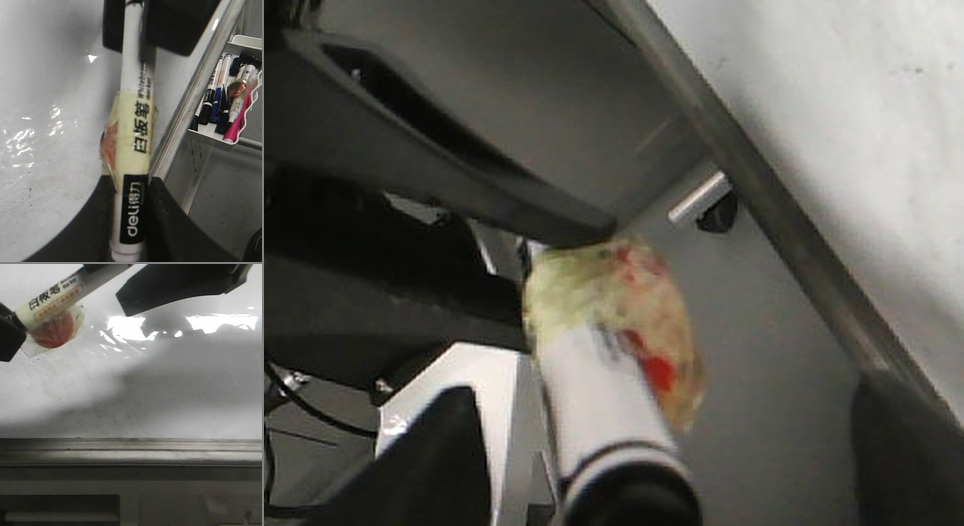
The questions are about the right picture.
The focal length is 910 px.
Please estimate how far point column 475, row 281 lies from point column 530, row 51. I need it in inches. approx. 43.7 inches
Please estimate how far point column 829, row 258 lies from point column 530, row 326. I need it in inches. approx. 5.3 inches
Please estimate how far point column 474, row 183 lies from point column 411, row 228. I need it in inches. approx. 1.6 inches
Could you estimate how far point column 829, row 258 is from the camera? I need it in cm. approx. 26.8 centimeters
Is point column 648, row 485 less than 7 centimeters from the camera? nope
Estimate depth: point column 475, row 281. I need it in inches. approx. 7.7 inches
